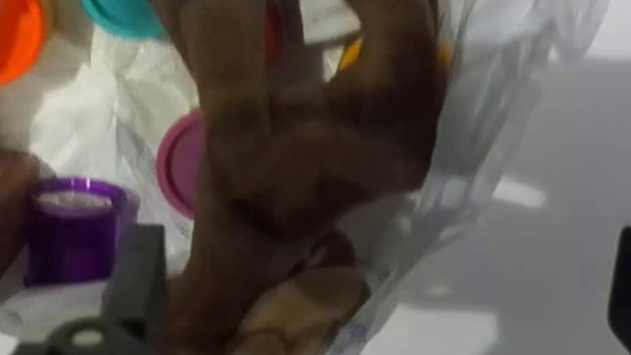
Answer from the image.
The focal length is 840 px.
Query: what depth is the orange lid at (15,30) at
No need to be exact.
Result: Depth: 13 inches.
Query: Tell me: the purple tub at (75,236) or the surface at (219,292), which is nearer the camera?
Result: Going with the surface at (219,292).
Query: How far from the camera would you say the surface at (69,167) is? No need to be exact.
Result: I'd say 16 inches.
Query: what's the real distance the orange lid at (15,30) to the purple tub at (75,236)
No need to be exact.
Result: I'd say 4 inches.
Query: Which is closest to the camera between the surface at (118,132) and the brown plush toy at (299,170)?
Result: The brown plush toy at (299,170) is in front.
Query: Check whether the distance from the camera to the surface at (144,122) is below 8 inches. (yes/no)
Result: no
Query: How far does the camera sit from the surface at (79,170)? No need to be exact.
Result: Around 16 inches.
